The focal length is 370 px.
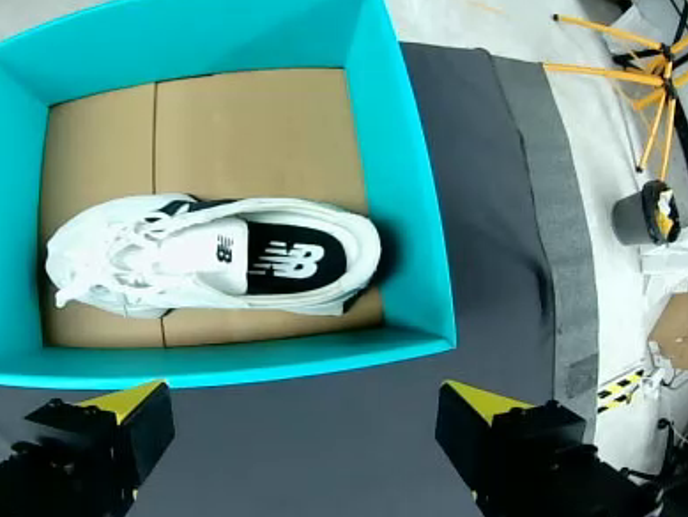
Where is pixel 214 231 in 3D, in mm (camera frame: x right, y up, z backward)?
(-91, 19, -253)

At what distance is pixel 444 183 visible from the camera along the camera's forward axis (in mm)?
389

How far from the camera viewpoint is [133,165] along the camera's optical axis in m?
0.33

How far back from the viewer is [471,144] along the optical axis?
1.317ft

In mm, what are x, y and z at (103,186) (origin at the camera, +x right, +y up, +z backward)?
(-244, 73, -318)

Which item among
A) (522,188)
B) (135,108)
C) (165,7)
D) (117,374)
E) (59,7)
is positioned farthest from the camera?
(59,7)

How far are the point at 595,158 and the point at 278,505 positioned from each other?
70.33 inches

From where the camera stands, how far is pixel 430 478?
1.163 ft

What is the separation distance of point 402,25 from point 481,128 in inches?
46.29

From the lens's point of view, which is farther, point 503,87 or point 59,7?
point 59,7

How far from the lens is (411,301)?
0.29 metres

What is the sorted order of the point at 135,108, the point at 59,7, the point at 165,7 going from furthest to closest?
the point at 59,7
the point at 135,108
the point at 165,7

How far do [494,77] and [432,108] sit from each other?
122 millimetres

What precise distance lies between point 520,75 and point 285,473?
0.57m

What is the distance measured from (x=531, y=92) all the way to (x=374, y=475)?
51.7 centimetres

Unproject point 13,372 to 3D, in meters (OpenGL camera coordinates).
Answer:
(-0.231, -0.084, -0.176)

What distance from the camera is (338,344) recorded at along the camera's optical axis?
0.894ft

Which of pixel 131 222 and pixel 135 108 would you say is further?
pixel 135 108

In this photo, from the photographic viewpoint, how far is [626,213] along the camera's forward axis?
1287mm

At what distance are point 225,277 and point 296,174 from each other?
0.489 feet

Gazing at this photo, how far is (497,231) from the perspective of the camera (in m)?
0.40

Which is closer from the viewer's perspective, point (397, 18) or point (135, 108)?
point (135, 108)

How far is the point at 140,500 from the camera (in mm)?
293
